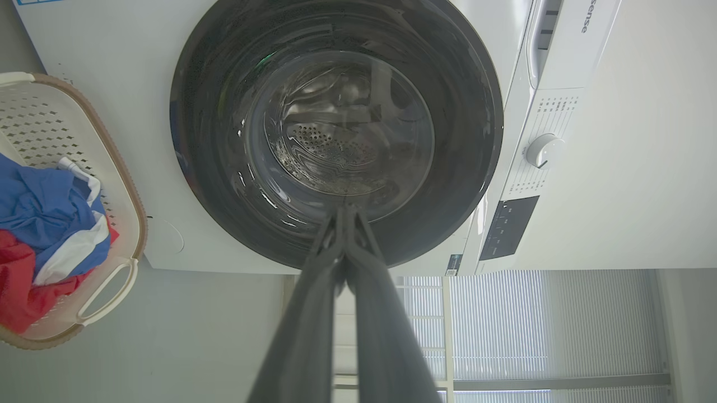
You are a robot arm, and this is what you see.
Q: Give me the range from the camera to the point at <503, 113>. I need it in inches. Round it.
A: 16
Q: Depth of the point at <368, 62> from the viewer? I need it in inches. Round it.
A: 16
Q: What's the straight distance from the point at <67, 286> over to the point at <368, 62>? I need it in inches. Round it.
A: 21
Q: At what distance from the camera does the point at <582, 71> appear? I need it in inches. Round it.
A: 16
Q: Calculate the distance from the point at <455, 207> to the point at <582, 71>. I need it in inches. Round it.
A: 11
